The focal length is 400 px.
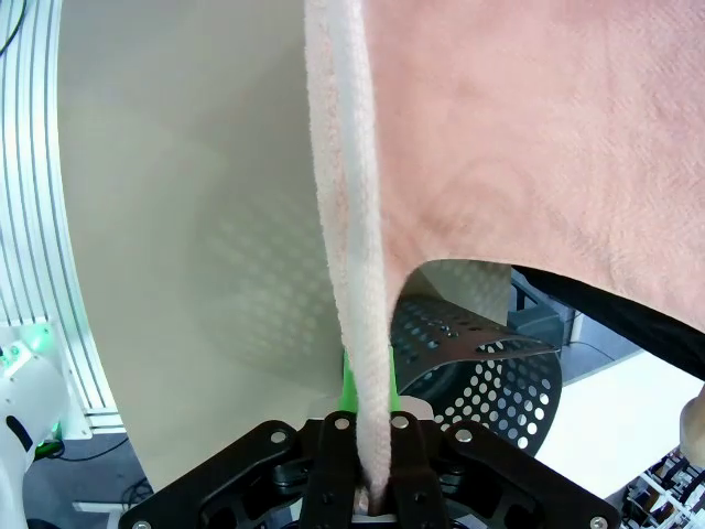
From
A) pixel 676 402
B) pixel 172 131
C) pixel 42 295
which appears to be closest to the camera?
pixel 172 131

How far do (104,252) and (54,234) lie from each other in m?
0.20

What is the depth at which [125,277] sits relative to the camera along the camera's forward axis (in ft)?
1.40

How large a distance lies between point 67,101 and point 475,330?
521 millimetres

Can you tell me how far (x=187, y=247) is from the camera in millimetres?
440

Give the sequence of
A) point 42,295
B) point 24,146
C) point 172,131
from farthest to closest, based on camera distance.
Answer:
point 42,295 → point 24,146 → point 172,131

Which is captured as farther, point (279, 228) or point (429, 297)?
point (429, 297)

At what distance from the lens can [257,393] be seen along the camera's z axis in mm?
518

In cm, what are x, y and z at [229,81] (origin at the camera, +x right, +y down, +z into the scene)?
(-14.0, -21.5, 40.0)

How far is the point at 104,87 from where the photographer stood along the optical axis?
1.179 feet

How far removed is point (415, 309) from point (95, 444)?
1723 mm

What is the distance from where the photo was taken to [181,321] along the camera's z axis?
462 millimetres

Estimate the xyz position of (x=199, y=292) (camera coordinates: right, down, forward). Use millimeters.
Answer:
(-187, 26, 459)

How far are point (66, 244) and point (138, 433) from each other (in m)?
0.31

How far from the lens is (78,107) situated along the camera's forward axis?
357mm

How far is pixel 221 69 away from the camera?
0.39m

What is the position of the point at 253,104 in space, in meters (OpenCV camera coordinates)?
(-0.114, -0.190, 0.416)

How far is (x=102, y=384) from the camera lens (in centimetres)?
58.9

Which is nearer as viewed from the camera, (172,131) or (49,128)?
(172,131)

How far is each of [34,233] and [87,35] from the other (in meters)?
0.33

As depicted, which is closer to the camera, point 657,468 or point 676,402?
point 676,402

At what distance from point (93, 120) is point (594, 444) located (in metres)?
1.20

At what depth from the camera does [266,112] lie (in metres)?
0.42
